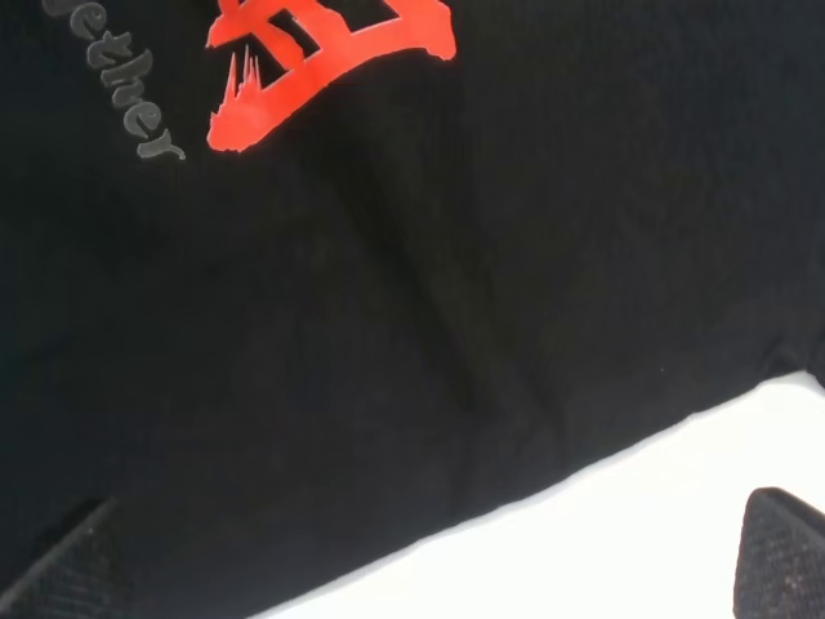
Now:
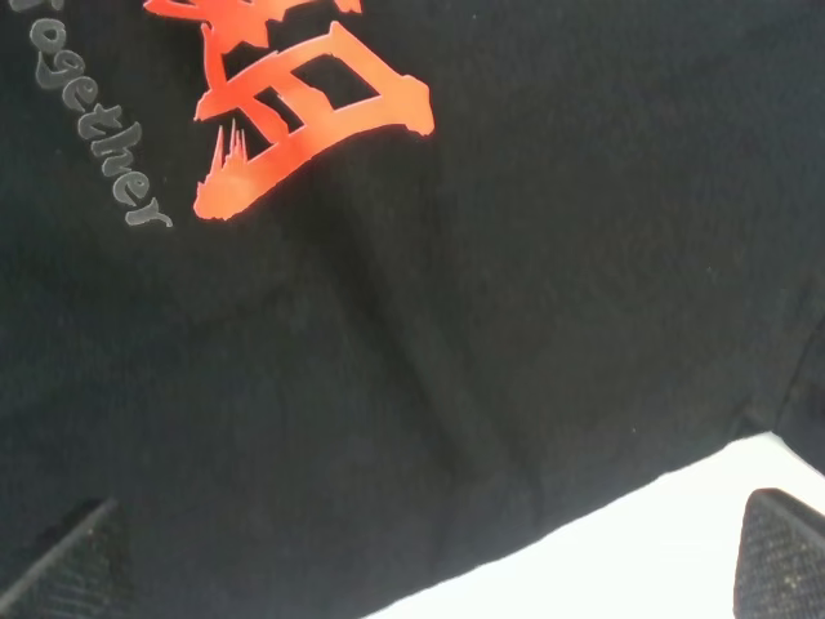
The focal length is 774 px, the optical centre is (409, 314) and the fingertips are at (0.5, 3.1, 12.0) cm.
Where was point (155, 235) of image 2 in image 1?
[166, 168]
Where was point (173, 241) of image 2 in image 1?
[185, 175]
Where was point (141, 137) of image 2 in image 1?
[152, 65]
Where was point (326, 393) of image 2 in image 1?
[342, 333]
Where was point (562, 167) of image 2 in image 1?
[590, 94]
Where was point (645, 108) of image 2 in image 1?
[678, 31]
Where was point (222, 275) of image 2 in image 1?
[236, 210]
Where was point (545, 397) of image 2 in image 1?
[570, 338]
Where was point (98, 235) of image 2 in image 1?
[109, 169]
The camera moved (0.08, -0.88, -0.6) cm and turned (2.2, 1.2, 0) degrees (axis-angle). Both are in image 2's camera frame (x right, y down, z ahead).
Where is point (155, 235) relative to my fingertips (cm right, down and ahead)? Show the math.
Same point in image 1: (166, 168)
Lens distortion: small
Without the rotation = (166, 168) rotated by (-2.2, -1.2, 0) degrees = (150, 198)
Parallax in y = 198 − 235 = -37 px
Pixels from centre = 198 − 314 = -116 px
Depth = (focal length × move down − pixels from centre × move ahead) ÷ parallax = (774 × (-0.88) − (-116) × (-0.6)) ÷ (-37) = (-681.12 − 69.6) ÷ (-37) = -750.72 ÷ (-37) = 20.3 cm
Right of the camera = (x − centre x) × depth ÷ focal length = (155 − 409) × 20.3 ÷ 774 = -6.7 cm
Down from the camera = (y − centre y) × depth ÷ focal length = (235 − 314) × 20.3 ÷ 774 = -2.1 cm
Offset = (right, down, depth) − fingertips = (-6.7, -2.1, 20.3) − (0.5, 3.1, 12.0) = (-7.2, -5.2, 8.3) cm
Between the fingers? no
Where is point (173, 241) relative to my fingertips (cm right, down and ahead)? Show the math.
Same point in image 1: (185, 175)
Lens distortion: small
Without the rotation = (185, 175) rotated by (-2.2, -1.2, 0) degrees = (169, 205)
Parallax in y = 205 − 241 = -36 px
Pixels from centre = 205 − 314 = -109 px
Depth = (focal length × move down − pixels from centre × move ahead) ÷ parallax = (774 × (-0.88) − (-109) × (-0.6)) ÷ (-36) = (-681.12 − 65.4) ÷ (-36) = -746.52 ÷ (-36) = 20.7 cm
Right of the camera = (x − centre x) × depth ÷ focal length = (173 − 409) × 20.7 ÷ 774 = -6.3 cm
Down from the camera = (y − centre y) × depth ÷ focal length = (241 − 314) × 20.7 ÷ 774 = -2.0 cm
Offset = (right, down, depth) − fingertips = (-6.3, -2.0, 20.7) − (0.5, 3.1, 12.0) = (-6.8, -5.1, 8.7) cm
Between the fingers? no
